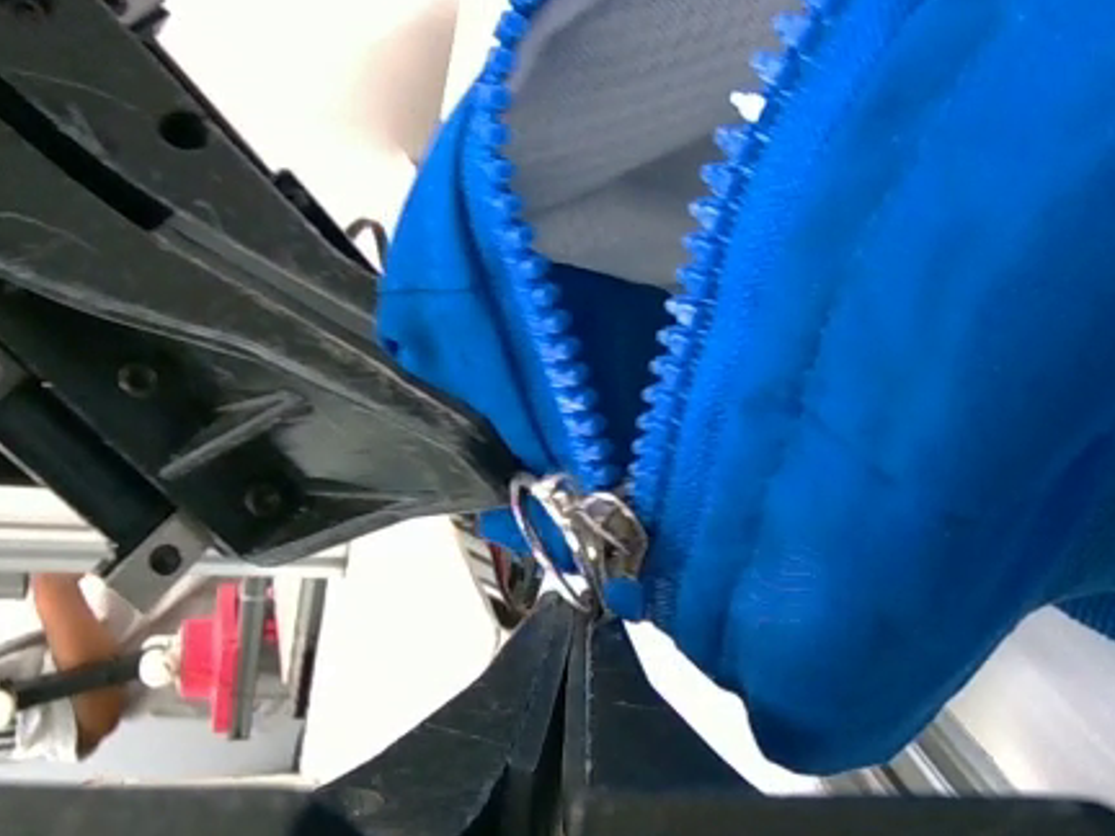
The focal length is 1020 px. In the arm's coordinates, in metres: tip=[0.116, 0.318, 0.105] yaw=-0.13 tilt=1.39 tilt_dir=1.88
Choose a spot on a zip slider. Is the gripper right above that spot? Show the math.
Zip slider: at (589, 535)
Spot straight below the gripper: (1042, 640)
Offset right in the picture ≈ 0.028 m, ignoring height (the point only appears left of the landing spot because of the viewpoint)
Offset up in the picture ≈ 0.008 m
Picture right, in the arm's axes = (cos(yaw), sin(yaw)) = (cos(-0.13), sin(-0.13)) = (0.992, -0.130)
Picture up, in the arm's axes = (-sin(yaw), cos(yaw)) = (0.130, 0.992)
Move = offset right × picture right + offset up × picture up = 0.028 × (0.992, -0.130) + 0.008 × (0.130, 0.992) = (0.029, 0.004) m
New position = tip + move = (0.116, 0.318) + (0.029, 0.004) = (0.145, 0.322) m
Length of the move = √(0.029² + 0.004²) = 0.029 m
Lined up (within 0.02 m)? 0.029 ≥ 0.02, so no
